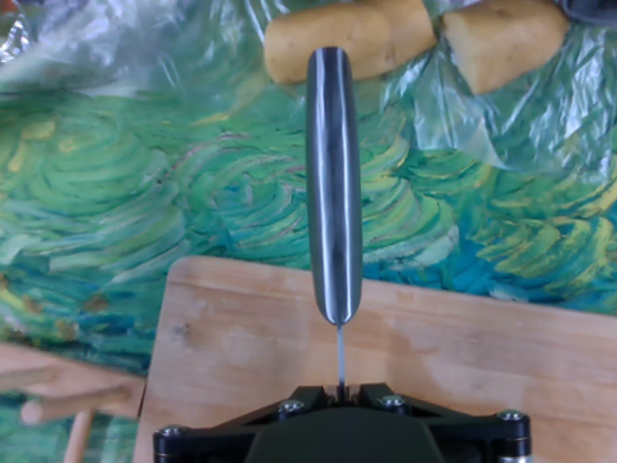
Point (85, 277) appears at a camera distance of 0.356 m.
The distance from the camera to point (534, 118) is 0.358 m.
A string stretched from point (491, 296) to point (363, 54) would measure 0.161 m.
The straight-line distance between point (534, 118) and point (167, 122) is 0.225 m.
